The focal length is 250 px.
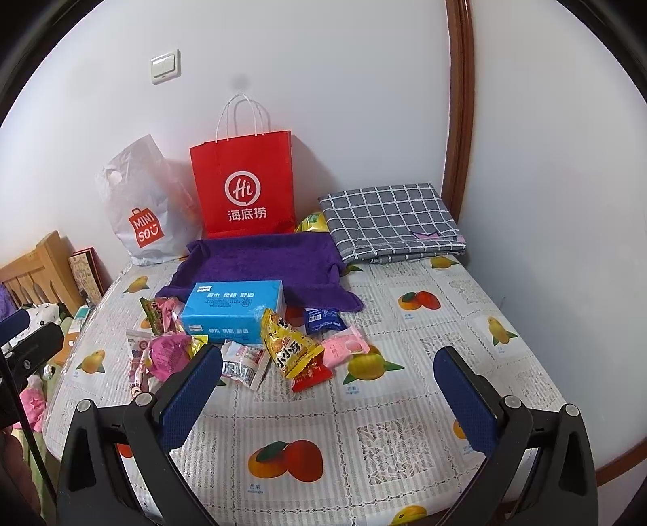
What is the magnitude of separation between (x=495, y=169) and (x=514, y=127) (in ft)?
0.433

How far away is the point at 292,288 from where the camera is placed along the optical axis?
419 millimetres

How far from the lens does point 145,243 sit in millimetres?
508

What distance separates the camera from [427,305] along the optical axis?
42.5cm

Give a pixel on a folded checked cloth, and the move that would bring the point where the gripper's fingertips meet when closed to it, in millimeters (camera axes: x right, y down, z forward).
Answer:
(388,221), offset (151, -174, 481)

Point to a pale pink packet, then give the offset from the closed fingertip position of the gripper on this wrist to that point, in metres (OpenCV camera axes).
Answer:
[343, 346], offset (0.020, 0.060, 0.203)

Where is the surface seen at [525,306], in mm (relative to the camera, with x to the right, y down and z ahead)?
(471, 74, 456)

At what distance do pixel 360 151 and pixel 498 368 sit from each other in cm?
59.7

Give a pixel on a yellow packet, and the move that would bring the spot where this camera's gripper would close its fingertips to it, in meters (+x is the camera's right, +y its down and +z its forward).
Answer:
(289, 348), offset (-0.049, 0.053, 0.168)

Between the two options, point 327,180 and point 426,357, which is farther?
point 327,180

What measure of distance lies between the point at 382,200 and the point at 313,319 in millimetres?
402

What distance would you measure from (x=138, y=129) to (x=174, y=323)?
57.8cm

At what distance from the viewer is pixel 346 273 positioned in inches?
19.98

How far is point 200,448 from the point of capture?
218mm

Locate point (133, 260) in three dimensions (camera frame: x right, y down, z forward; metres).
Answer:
(-0.552, -0.042, 0.548)

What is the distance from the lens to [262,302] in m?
0.352

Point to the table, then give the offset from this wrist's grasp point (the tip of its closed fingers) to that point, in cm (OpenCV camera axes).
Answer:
(404, 445), offset (8.7, 16.0, 10.0)

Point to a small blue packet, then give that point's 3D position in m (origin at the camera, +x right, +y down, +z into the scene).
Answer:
[321, 320], at (-0.011, 0.069, 0.381)

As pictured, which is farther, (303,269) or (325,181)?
(325,181)

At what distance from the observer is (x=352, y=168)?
63.8cm

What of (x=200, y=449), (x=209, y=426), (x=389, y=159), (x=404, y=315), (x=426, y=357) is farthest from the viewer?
(x=389, y=159)

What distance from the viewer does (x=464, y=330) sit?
369mm
